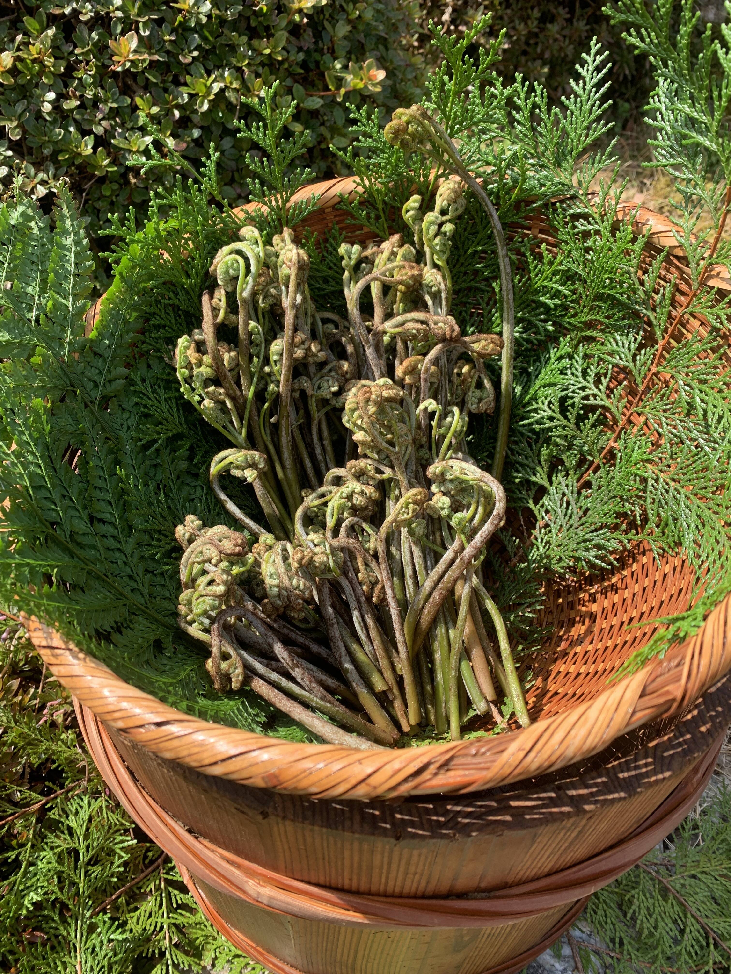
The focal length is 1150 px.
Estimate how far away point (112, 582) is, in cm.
55.9
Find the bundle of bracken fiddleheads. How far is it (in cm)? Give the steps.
Position in the image: (351, 484)
Edge pixels: (356, 742), (395, 119)
Apparent span = √((395 - 356)² + (742 - 119)²) = 624 px
Physical span ≈ 32.0 cm
Depth = focal length × physical span / apparent span = 1150 × 32.0 / 624 = 59.0 cm
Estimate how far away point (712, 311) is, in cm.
61.0
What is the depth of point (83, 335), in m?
0.615
